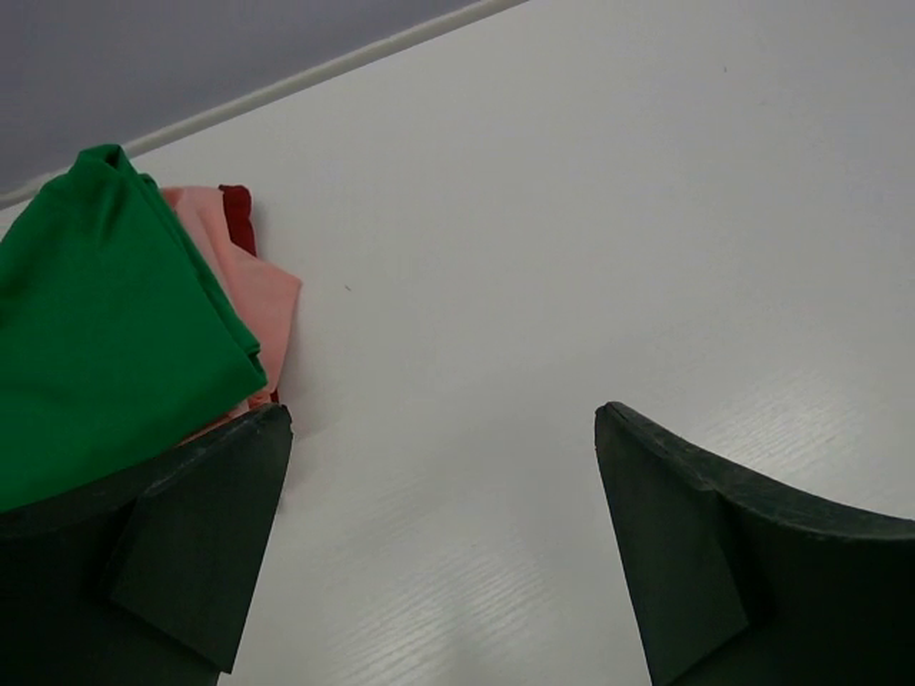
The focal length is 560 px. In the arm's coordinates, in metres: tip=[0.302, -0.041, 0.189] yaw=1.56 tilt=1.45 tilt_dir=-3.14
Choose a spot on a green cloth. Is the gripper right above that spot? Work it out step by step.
Green cloth: pixel (129, 350)
Going straight down, the gripper lands at: (499, 555)
Gap right in the picture ≈ -0.189 m
Gap up in the picture ≈ 0.095 m
Picture right, in the arm's axes = (cos(yaw), sin(yaw)) = (cos(1.56), sin(1.56)) = (0.011, 1.000)
Picture up, in the arm's axes = (-sin(yaw), cos(yaw)) = (-1.000, 0.011)
Move = gap right × picture right + gap up × picture up = -0.189 × (0.011, 1.000) + 0.095 × (-1.000, 0.011) = (-0.097, -0.188) m
Target = tip + move = (0.302, -0.041) + (-0.097, -0.188) = (0.205, -0.229) m
Length of the move = √((-0.097)² + (-0.188)²) = 0.212 m
Lined up (within 0.02 m)? 0.212 ≥ 0.02, so no
